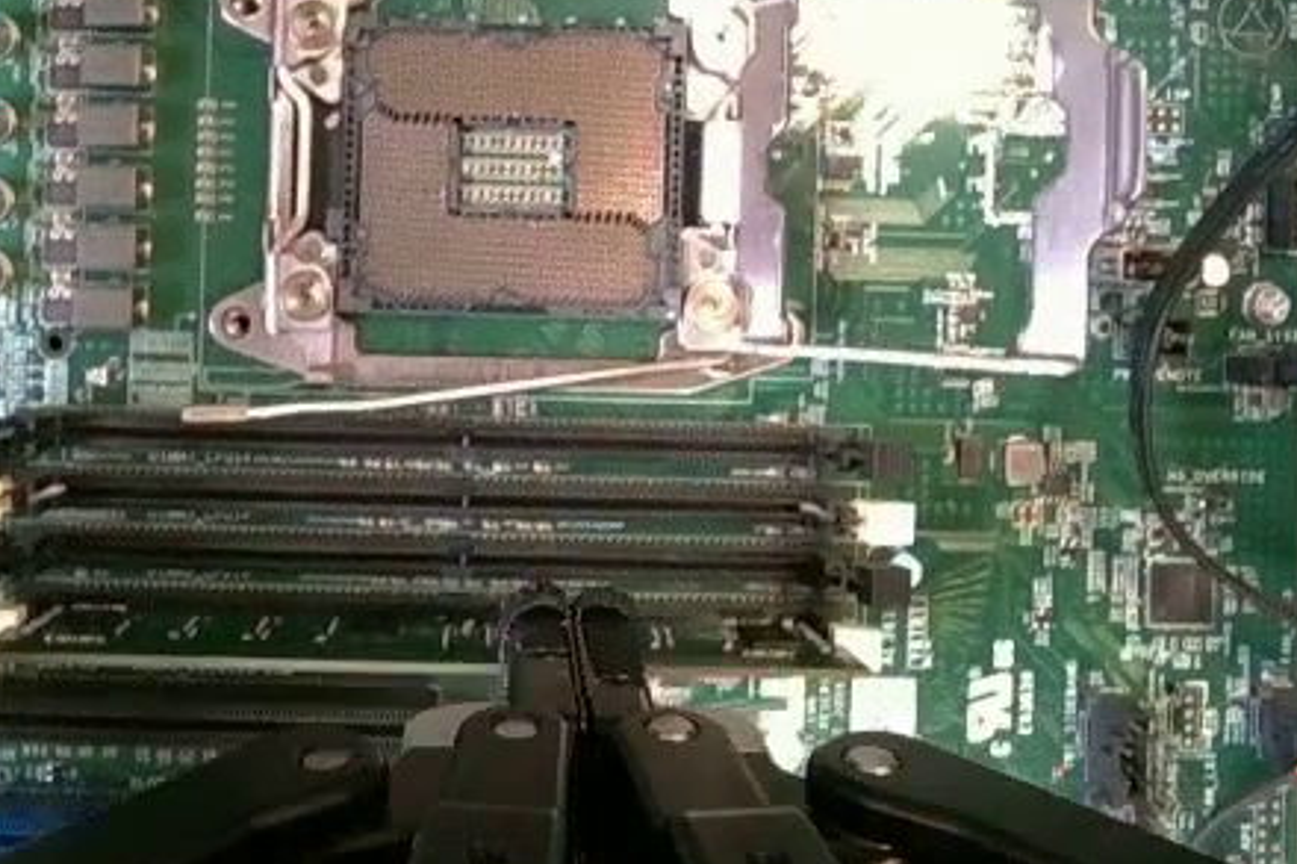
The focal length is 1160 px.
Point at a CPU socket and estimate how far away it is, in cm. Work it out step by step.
Position in the image: (499, 187)
Opposite edges: (344, 164), (680, 171)
Span in pixels = √((680 − 344)² + (171 − 164)²) = 336 px
True span ≈ 5.8 cm
Depth = focal length × true span / span in pixels = 1160 × 5.8 / 336 = 20.0 cm
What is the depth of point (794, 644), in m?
0.185
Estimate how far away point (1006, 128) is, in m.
0.204
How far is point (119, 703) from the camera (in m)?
0.196
